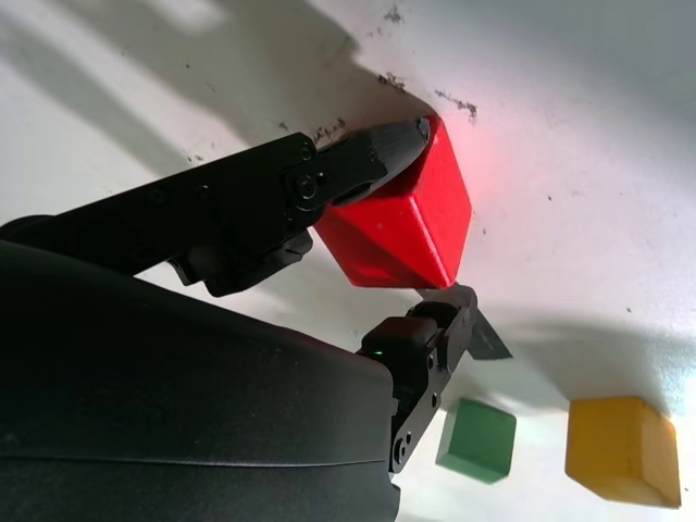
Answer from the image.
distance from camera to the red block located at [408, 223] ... 14 cm
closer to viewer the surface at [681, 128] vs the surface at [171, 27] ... the surface at [681, 128]
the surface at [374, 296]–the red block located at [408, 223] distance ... 13 cm
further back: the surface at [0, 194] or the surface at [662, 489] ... the surface at [0, 194]
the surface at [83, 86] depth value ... 21 cm
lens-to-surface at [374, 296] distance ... 26 cm
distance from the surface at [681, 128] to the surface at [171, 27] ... 19 cm
